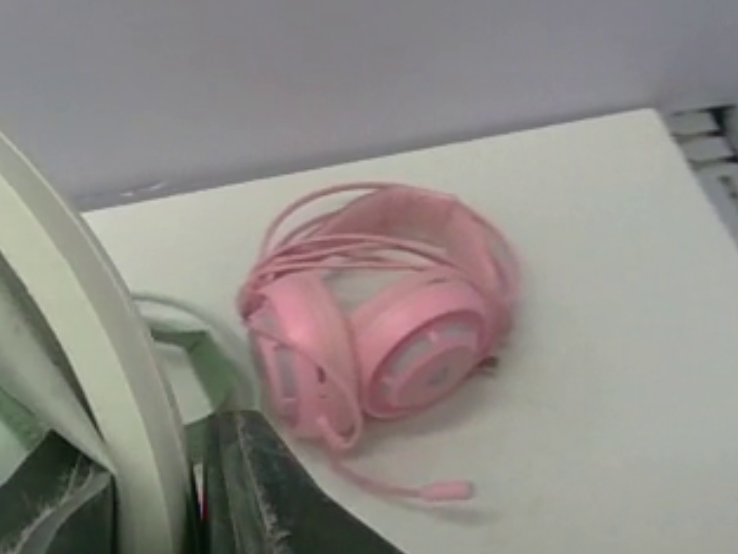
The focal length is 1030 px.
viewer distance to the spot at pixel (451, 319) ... 631 mm
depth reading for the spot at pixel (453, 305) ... 629 mm
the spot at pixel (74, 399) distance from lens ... 109 mm
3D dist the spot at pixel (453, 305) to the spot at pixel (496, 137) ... 262 mm
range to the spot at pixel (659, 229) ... 795 mm
